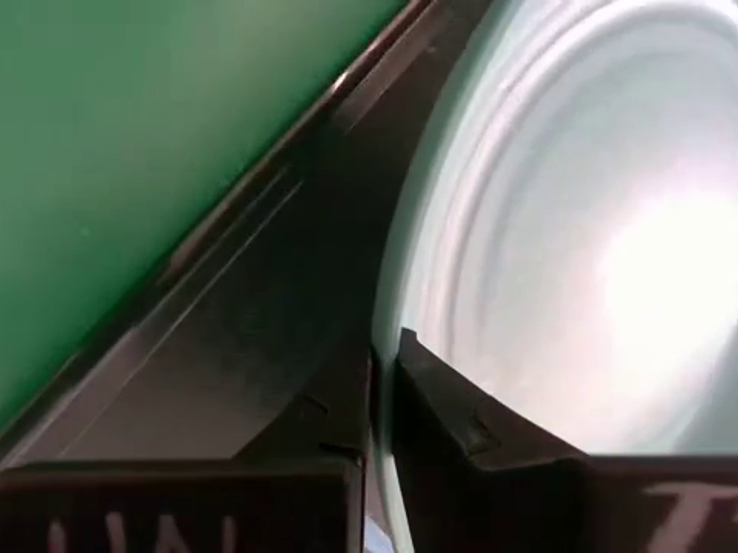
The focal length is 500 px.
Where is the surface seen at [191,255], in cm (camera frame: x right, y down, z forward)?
(-6.1, -0.7, 16.7)

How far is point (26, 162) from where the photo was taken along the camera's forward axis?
0.147 meters

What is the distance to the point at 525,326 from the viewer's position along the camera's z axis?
5.77 inches

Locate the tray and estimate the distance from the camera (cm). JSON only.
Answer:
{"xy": [236, 307], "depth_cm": 17.4}

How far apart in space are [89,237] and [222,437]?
8.1cm

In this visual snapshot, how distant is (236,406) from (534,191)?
122 millimetres

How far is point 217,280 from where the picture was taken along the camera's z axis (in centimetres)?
17.0

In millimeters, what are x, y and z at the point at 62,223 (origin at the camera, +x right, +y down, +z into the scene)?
(-96, -17, 150)

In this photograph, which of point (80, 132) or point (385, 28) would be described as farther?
point (385, 28)

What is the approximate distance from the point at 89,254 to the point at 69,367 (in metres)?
0.036

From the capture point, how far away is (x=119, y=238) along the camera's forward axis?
0.156m

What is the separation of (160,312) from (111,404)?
3.3 centimetres

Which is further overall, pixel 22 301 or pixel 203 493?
pixel 22 301

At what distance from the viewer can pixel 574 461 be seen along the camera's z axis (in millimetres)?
40

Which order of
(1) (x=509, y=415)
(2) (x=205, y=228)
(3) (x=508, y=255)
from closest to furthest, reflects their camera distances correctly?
(1) (x=509, y=415), (3) (x=508, y=255), (2) (x=205, y=228)

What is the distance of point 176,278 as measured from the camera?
0.539 feet

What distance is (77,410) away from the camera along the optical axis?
0.148 meters

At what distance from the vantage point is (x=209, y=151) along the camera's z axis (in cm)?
16.9
